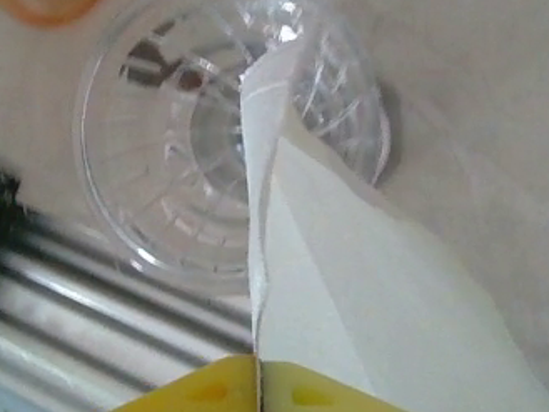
pixel 247,401 vs pixel 85,274 nearer camera = pixel 247,401
pixel 14,276 vs pixel 407,87 nearer camera = pixel 407,87
pixel 279,404 vs pixel 129,389 nearer camera = pixel 279,404
pixel 25,286 depth from viewpoint = 43.7 centimetres
